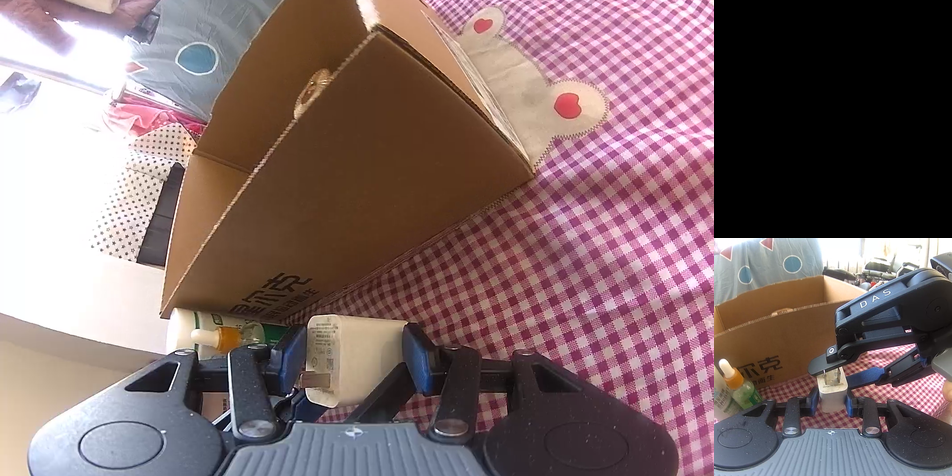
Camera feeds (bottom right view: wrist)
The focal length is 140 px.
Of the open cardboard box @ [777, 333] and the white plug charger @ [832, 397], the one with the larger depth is the open cardboard box.
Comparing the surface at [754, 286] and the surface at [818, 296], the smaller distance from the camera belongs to the surface at [818, 296].
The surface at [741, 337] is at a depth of 5.1 inches.
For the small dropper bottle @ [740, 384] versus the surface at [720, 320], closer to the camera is the small dropper bottle @ [740, 384].
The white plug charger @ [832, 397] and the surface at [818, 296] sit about 11.7 inches from each other.
